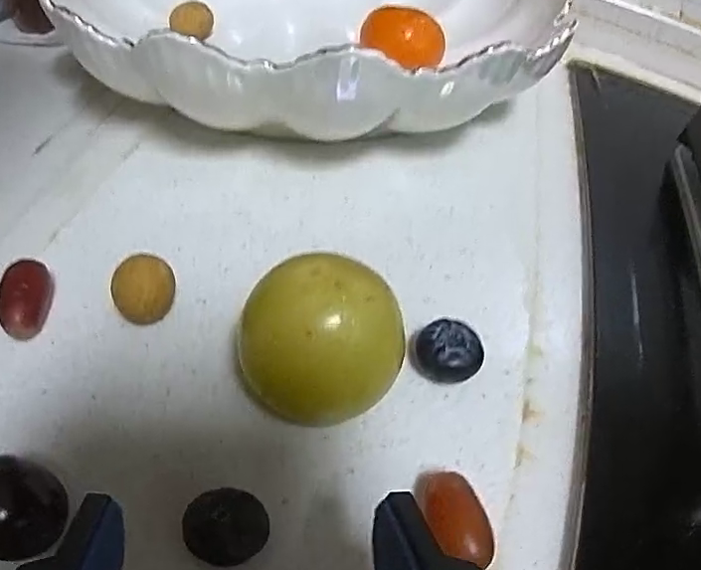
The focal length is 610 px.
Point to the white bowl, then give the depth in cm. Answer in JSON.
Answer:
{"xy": [289, 95], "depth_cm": 21.9}

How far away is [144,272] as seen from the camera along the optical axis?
0.191 m

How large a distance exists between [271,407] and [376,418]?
32 mm

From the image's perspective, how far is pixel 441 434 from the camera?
0.599 ft

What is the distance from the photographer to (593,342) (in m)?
0.214

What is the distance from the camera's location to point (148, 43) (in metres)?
0.202

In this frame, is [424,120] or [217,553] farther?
[424,120]

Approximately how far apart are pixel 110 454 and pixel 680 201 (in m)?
0.283

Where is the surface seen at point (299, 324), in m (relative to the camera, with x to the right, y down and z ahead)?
(-0.013, 0.010, 0.157)

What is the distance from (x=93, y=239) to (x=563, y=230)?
197 mm

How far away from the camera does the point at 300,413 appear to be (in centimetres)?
16.6

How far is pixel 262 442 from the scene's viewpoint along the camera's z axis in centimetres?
17.4

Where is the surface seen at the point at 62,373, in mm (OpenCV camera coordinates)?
(-93, 28, 182)

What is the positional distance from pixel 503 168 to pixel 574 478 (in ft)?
0.517

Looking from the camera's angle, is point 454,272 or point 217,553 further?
point 454,272

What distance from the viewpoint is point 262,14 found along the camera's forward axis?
371mm

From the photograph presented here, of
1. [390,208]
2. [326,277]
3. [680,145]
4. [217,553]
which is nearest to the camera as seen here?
[217,553]

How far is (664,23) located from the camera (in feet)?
1.261

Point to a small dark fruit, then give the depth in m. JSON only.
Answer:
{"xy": [225, 525], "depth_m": 0.143}
